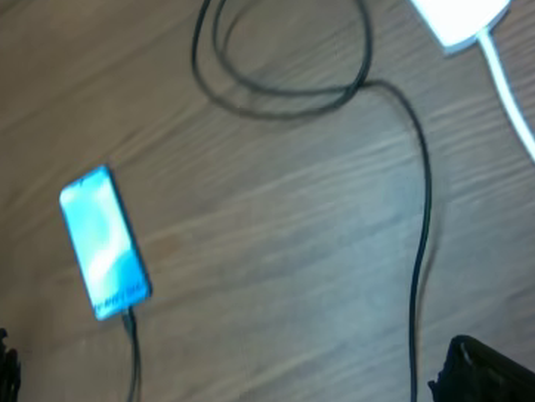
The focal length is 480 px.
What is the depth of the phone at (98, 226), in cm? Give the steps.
Real size ≈ 15.6 cm
Edge pixels: (82, 178), (125, 307)
Size in pixels = √((125 - 82)² + (307 - 178)²) = 136 px
Distance = focal length × real size / size in pixels = 480 × 15.6 / 136 = 55.1 cm
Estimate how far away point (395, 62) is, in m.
0.450
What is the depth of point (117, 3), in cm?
58.8
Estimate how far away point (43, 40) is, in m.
0.626
